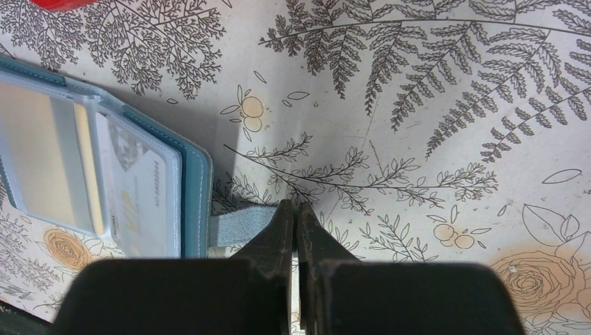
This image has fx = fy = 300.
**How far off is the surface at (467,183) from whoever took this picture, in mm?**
128 mm

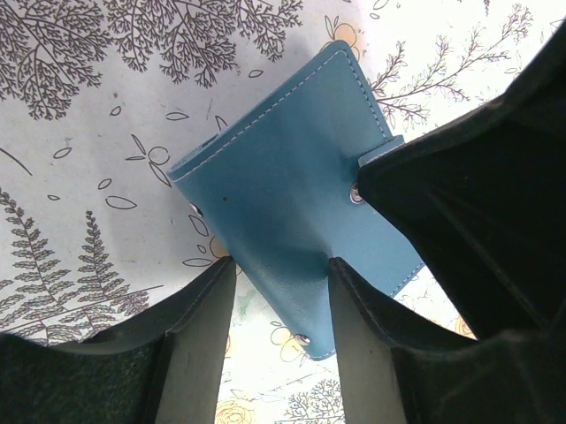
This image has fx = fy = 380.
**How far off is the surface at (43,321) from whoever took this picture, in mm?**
129 mm

